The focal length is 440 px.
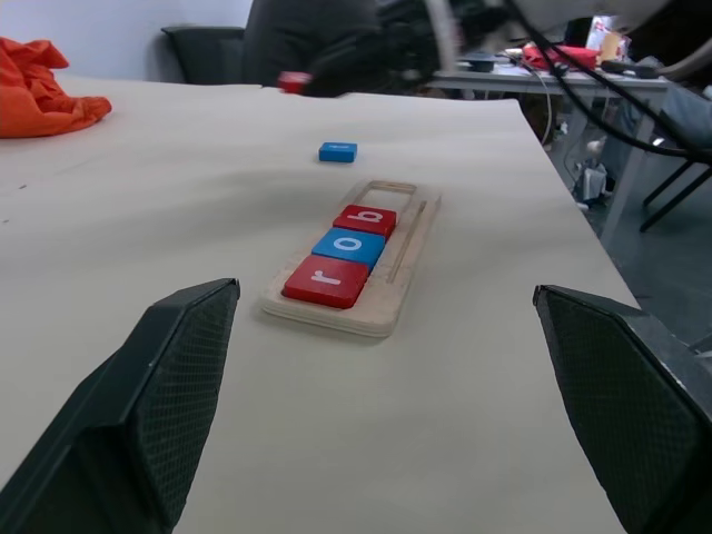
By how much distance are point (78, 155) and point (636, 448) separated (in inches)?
18.00

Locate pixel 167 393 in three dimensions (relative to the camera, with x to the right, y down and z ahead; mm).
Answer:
(-28, 19, 65)

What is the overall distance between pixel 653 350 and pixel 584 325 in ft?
0.06

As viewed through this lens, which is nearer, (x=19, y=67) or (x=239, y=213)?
(x=239, y=213)

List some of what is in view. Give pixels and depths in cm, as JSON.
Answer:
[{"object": "blue block", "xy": [336, 151], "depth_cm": 40.2}]

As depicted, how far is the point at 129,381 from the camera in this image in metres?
0.06

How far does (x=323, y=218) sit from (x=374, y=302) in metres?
0.10

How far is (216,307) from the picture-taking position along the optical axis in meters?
0.09

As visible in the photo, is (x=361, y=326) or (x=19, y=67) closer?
(x=361, y=326)

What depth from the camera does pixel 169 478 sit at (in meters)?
0.07

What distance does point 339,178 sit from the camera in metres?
0.36

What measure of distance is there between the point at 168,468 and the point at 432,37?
0.877ft

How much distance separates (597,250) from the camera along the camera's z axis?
0.885 feet

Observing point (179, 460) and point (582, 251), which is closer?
point (179, 460)

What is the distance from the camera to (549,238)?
0.28 m

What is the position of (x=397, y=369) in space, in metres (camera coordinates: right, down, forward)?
(0.017, 0.039, 0.171)

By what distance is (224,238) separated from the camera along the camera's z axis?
25.8 centimetres

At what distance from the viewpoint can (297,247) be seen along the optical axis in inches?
10.09
